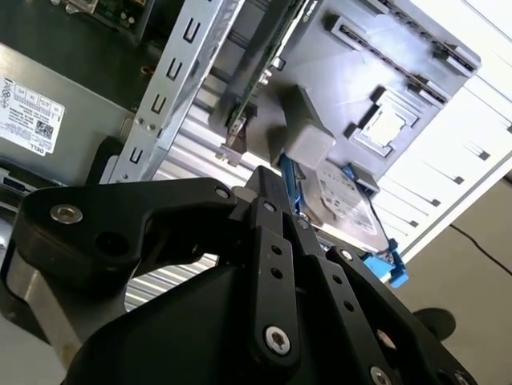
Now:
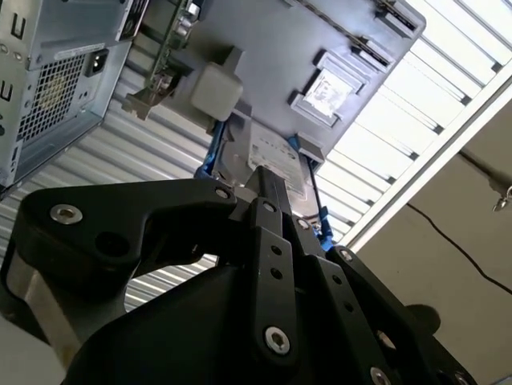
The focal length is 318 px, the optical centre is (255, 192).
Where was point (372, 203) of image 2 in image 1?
[416, 224]
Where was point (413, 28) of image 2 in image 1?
[472, 69]
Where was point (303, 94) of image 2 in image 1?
[361, 128]
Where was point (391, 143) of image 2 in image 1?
[438, 169]
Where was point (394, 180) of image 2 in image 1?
[438, 203]
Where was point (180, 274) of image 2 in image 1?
hidden
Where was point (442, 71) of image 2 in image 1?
[492, 104]
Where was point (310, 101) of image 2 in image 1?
[367, 134]
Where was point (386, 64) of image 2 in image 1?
[443, 102]
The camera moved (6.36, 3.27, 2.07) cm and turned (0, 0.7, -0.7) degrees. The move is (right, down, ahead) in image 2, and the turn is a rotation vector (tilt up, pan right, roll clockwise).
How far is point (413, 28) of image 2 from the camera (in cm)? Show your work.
In image 1: (472, 69)
Lens distortion: small
Corrected for the turn = (472, 69) rotated by (0, -0.7, 0.7) degrees = (468, 73)
Parallax in x = 468 - 413 = 55 px
Pixels from centre = 468 - 255 = 213 px
Depth = (focal length * move right - pixels from centre * move ahead) / parallax = (318 * 6.36 - 213 * 2.07) / 55 = (2022.48 - 440.91) / 55 = 1581.57 / 55 = 28.8 cm
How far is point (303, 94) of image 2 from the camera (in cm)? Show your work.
In image 1: (361, 128)
Lens distortion: small
Corrected for the turn = (361, 128) rotated by (0, -0.7, 0.7) degrees = (357, 130)
Parallax in x = 357 - 303 = 54 px
Pixels from centre = 357 - 255 = 102 px
Depth = (focal length * move right - pixels from centre * move ahead) / parallax = (318 * 6.36 - 102 * 2.07) / 54 = (2022.48 - 211.14) / 54 = 1811.34 / 54 = 33.5 cm
